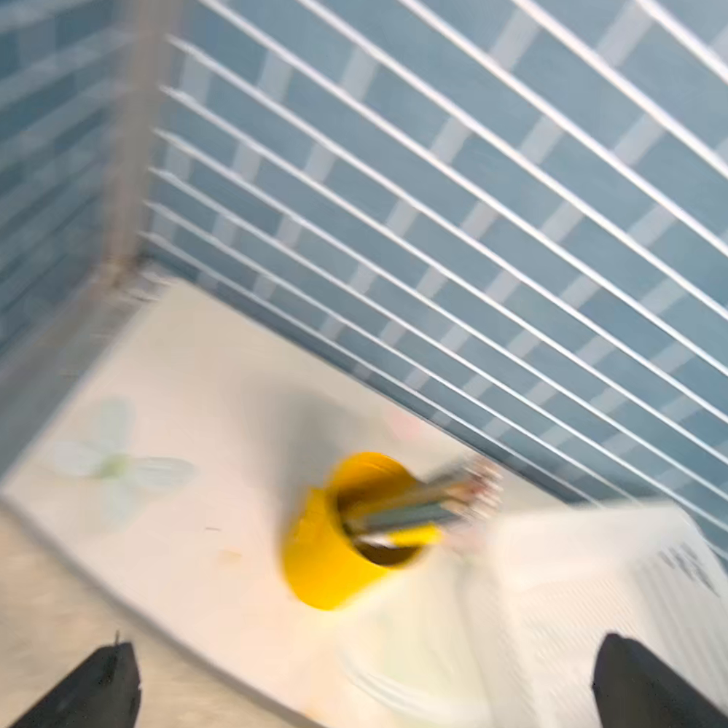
- Where along the depth axis is the yellow bucket at (x=348, y=549), counting from the camera?
- About 36.1cm.
- How far left or right of the fingertips is the yellow bucket at (x=348, y=549)?
- My estimate is 1.3cm left.
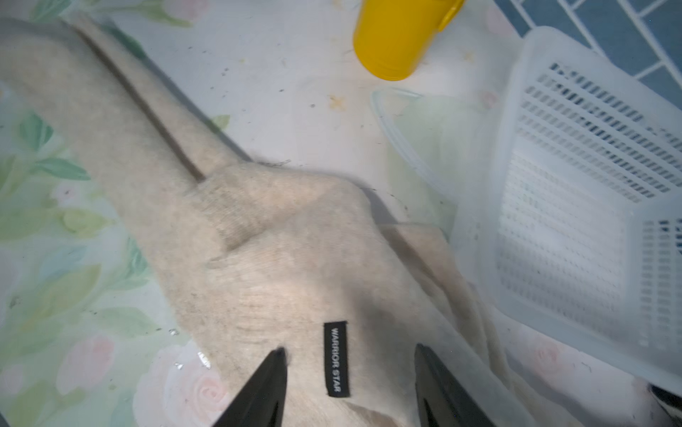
- Where along the depth axis is the black label at (x=336, y=358), counting from the camera?
- About 14.9cm.
- How far left or right of the fingertips is the black label at (x=336, y=358)?
- My estimate is 0.5cm left.
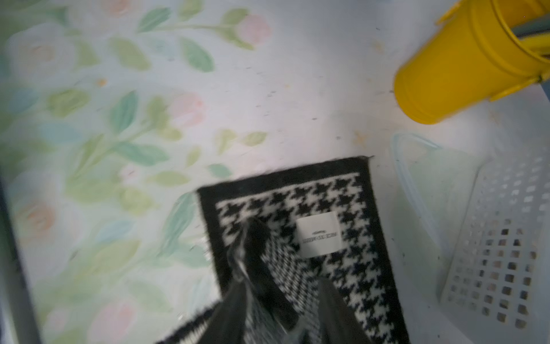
- Where along the depth axis is the white label at (x=320, y=234), counting from the camera?
- About 21.9cm.
- How far left or right of the fingertips is the white label at (x=320, y=234)?
- My estimate is 4.9cm right.
